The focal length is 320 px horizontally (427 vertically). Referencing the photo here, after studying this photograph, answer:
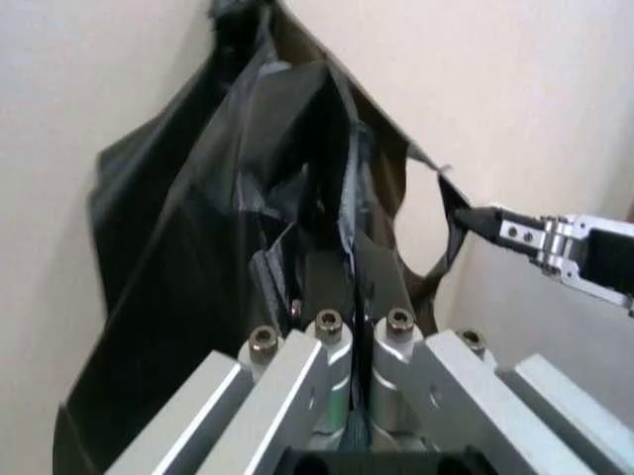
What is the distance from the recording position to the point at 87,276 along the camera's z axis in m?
0.335

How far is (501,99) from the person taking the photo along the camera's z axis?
2.094 ft

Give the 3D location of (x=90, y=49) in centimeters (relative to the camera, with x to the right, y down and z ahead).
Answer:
(-19.9, -12.5, 28.2)

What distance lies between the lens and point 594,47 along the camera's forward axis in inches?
30.82

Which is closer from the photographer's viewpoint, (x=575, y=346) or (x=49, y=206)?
(x=49, y=206)

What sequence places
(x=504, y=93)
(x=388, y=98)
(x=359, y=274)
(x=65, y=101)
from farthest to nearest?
(x=504, y=93) → (x=388, y=98) → (x=65, y=101) → (x=359, y=274)

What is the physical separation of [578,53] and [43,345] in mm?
1071

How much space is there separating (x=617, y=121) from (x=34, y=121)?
4.616ft

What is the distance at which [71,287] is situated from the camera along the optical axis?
0.330 metres

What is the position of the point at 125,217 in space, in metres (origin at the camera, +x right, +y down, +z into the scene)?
(-0.170, -0.014, 0.286)

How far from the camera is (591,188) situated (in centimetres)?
106.3

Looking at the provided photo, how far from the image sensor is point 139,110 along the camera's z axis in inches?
12.43

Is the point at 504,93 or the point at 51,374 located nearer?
the point at 51,374

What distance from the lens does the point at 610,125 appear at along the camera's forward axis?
983 millimetres

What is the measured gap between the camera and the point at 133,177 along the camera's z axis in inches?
11.38

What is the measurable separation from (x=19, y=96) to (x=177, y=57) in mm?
131

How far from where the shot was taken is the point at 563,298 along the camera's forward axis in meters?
0.580

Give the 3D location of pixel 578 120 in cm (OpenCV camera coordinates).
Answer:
(70.0, -23.7, 85.6)

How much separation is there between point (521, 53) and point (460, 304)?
0.414 meters

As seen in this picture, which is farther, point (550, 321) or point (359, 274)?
point (550, 321)

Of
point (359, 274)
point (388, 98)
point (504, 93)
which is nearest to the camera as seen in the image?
point (359, 274)

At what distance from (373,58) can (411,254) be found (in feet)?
0.978

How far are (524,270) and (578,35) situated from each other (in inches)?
17.28
